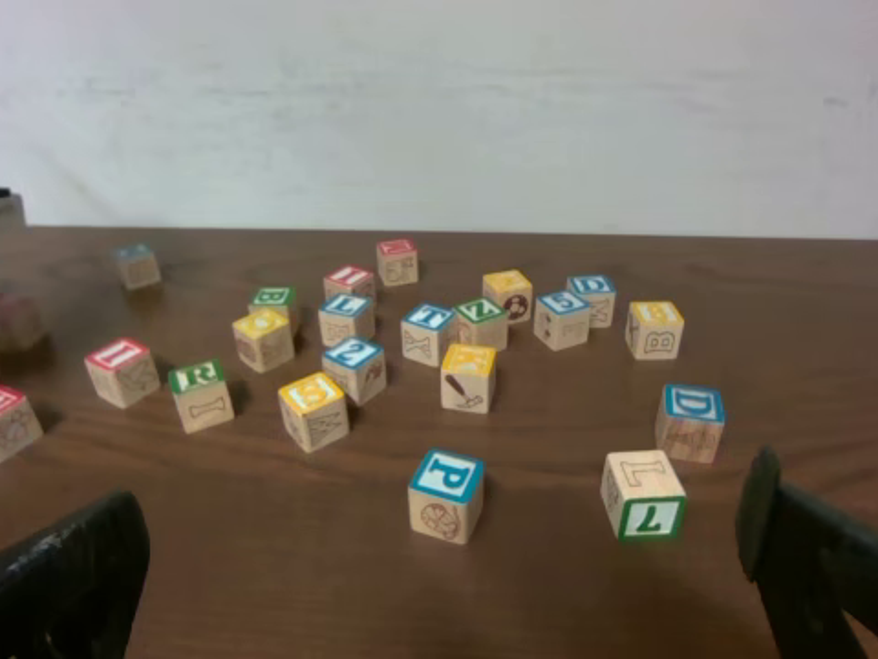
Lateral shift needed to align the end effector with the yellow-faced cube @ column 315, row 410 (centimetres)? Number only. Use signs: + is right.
-7.0

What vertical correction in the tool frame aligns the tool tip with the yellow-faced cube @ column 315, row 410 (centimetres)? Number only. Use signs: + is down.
11.2

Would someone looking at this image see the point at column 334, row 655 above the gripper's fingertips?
nope

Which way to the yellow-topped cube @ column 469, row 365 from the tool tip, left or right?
right

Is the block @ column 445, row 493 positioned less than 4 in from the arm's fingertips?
nope

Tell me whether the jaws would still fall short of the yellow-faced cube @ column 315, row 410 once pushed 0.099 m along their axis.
yep

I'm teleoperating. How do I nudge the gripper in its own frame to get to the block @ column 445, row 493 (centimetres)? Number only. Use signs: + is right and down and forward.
(0.3, 11.7, 15.2)

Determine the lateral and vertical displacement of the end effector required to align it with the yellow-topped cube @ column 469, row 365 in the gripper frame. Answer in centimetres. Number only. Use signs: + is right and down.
(1.8, 10.3)

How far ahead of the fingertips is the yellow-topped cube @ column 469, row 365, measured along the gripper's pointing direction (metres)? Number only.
0.253

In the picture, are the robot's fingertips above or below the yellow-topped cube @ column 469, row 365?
below

